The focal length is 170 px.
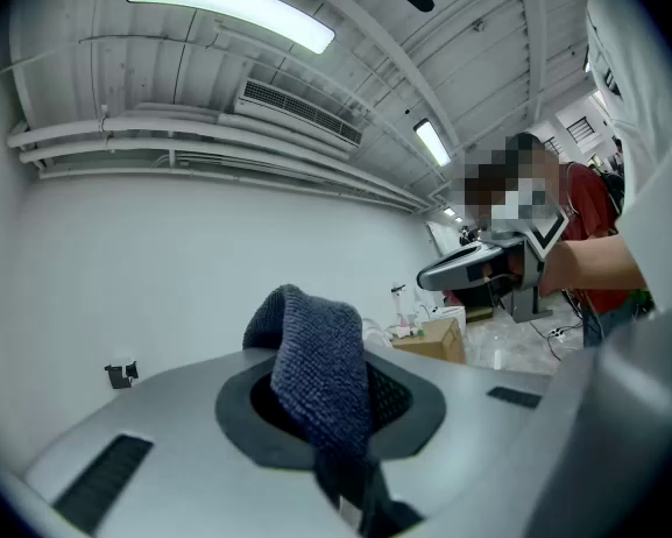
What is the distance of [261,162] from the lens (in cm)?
141.0

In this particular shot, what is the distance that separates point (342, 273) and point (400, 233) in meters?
2.051

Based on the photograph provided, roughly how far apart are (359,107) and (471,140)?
2046 mm

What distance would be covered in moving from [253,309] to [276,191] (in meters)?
1.234

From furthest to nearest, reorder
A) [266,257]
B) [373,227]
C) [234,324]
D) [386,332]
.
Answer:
[373,227] → [386,332] → [266,257] → [234,324]

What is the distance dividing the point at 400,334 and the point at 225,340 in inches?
59.78

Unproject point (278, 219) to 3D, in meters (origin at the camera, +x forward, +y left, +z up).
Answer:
(1.623, 0.558, 0.483)

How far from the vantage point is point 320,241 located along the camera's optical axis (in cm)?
189.6

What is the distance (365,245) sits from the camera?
2431 millimetres

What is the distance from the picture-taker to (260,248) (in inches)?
55.28

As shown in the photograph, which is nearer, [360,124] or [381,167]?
[360,124]

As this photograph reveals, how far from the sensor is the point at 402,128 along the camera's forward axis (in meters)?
1.791

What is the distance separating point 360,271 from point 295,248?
899 millimetres

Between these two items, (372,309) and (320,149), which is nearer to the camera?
(320,149)

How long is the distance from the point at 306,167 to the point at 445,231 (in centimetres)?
553.7

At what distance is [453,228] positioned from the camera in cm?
553.9

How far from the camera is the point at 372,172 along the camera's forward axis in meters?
2.629

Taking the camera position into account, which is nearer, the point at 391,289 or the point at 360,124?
the point at 360,124

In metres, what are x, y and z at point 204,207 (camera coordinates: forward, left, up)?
(1.157, 1.063, 0.483)

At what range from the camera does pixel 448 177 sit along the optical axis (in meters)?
3.228

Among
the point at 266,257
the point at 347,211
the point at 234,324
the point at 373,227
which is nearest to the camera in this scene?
the point at 234,324

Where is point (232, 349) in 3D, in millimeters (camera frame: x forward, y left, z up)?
(1026, 686, -557)

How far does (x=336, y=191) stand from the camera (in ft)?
7.307
